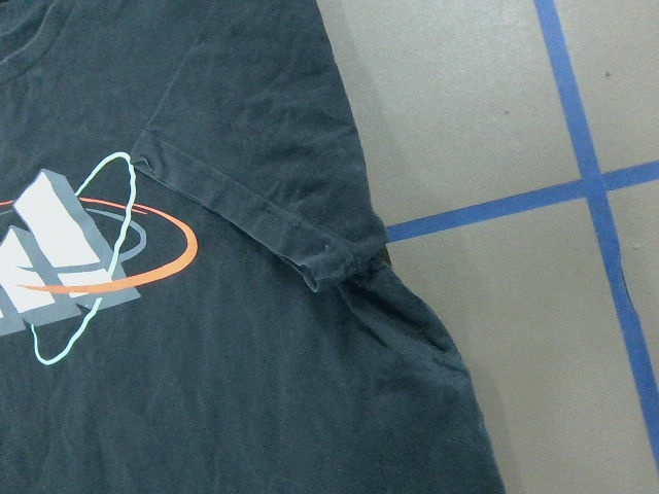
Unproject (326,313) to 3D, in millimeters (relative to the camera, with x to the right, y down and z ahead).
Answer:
(-2, 41, 290)

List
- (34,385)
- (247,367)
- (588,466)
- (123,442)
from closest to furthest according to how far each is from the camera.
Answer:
(588,466), (247,367), (123,442), (34,385)

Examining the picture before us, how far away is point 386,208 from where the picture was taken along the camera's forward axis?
28.9 cm

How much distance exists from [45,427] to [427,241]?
11.93 inches

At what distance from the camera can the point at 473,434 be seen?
259mm

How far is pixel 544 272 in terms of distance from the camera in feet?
0.867

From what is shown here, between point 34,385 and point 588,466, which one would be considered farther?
point 34,385

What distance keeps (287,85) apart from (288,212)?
0.268 feet

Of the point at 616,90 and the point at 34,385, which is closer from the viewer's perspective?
the point at 616,90

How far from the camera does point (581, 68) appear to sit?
264 millimetres

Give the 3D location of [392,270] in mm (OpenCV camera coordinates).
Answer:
(37, 15, 286)

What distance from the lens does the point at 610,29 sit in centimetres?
26.1

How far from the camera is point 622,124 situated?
25.8 centimetres

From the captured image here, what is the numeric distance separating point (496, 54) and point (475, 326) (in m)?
0.159

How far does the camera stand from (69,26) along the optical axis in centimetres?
35.3

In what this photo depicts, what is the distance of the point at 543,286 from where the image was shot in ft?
0.867

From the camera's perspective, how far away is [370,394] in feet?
0.918

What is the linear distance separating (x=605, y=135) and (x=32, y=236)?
390 mm

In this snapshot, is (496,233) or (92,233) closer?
(496,233)

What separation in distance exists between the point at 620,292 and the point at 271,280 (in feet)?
0.650

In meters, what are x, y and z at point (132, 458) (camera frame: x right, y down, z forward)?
(-0.135, 0.145, 0.323)

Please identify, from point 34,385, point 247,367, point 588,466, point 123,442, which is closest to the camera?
point 588,466

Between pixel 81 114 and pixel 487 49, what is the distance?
0.284 m
